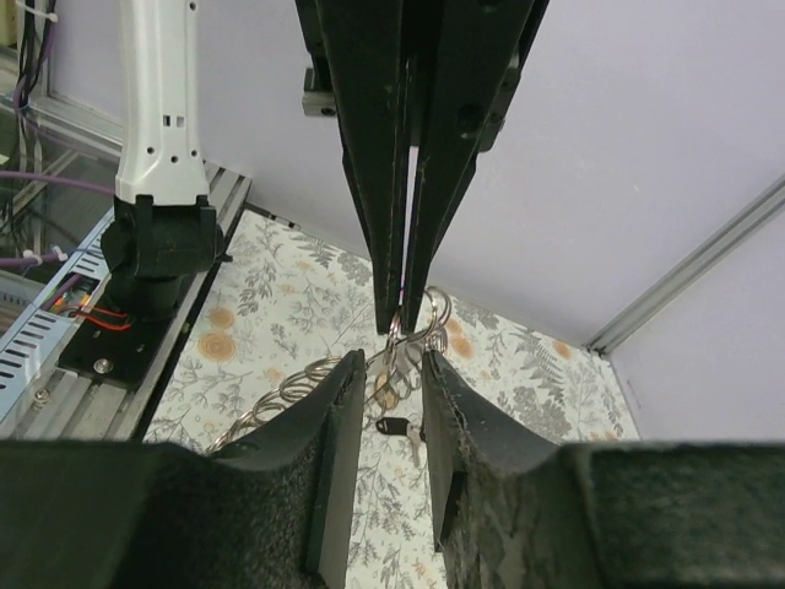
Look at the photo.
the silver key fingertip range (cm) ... 43
